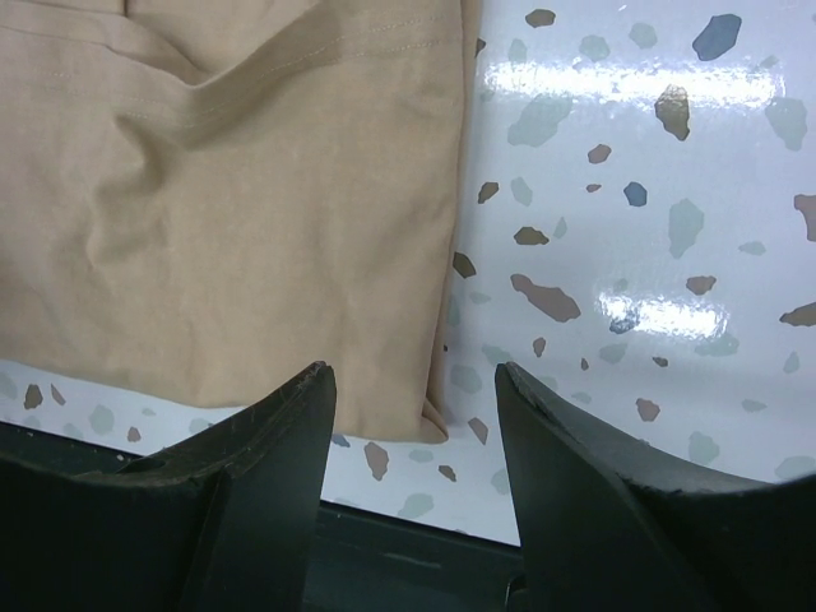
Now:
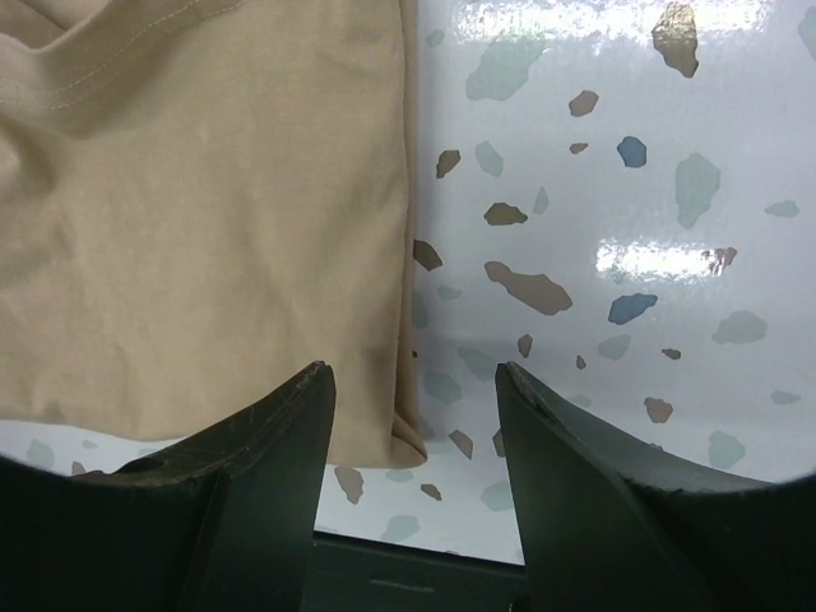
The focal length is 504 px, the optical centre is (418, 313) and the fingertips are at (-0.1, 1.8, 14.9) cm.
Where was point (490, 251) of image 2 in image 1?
[516, 266]
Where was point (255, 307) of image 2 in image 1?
[317, 298]
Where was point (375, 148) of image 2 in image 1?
[433, 175]
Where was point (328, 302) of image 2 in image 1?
[379, 298]
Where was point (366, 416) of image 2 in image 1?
[402, 398]
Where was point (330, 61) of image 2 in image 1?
[406, 107]
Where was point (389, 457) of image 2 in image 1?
[418, 435]
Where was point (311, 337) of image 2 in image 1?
[361, 326]
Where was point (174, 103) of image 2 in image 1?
[275, 128]
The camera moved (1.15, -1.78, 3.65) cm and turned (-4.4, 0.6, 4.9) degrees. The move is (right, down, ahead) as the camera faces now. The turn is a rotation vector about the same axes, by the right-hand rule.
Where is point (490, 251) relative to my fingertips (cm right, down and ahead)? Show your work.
In image 1: (516, 266)
Lens distortion: small
Without the rotation = (516, 266) rotated by (4.4, -0.6, -4.9) degrees = (505, 219)
Parallax in y = 219 - 251 = -32 px
Pixels from centre = 219 - 313 = -94 px
Depth = (focal length * move down - pixels from centre * move ahead) / parallax = (504 * (-1.78) - (-94) * 3.65) / (-32) = (-897.12 - (-343.1)) / (-32) = -554.02 / (-32) = 17.3 cm
Right of the camera = (x - centre x) * depth / focal length = (490 - 418) * 17.3 / 504 = 2.5 cm
Down from the camera = (y - centre y) * depth / focal length = (251 - 313) * 17.3 / 504 = -2.1 cm
Offset = (right, down, depth) - fingertips = (2.5, -2.1, 17.3) - (-0.1, 1.8, 14.9) = (2.6, -3.9, 2.4) cm
Is that point where the fingertips would close? no
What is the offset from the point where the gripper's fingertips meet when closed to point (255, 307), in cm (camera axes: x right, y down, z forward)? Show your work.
In image 1: (317, 298)
Lens distortion: small
Without the rotation = (317, 298) rotated by (4.4, -0.6, -4.9) degrees = (308, 268)
Parallax in x = 308 - 255 = 53 px
Pixels from centre = 308 - 418 = -110 px
Depth = (focal length * move right - pixels from centre * move ahead) / parallax = (504 * 1.15 - (-110) * 3.65) / 53 = (579.6 - (-401.5)) / 53 = 981.1 / 53 = 18.5 cm
Right of the camera = (x - centre x) * depth / focal length = (255 - 418) * 18.5 / 504 = -6.0 cm
Down from the camera = (y - centre y) * depth / focal length = (307 - 313) * 18.5 / 504 = -0.2 cm
Offset = (right, down, depth) - fingertips = (-6.0, -0.2, 18.5) - (-0.1, 1.8, 14.9) = (-5.9, -2.0, 3.6) cm
Is that point where the fingertips would close? no
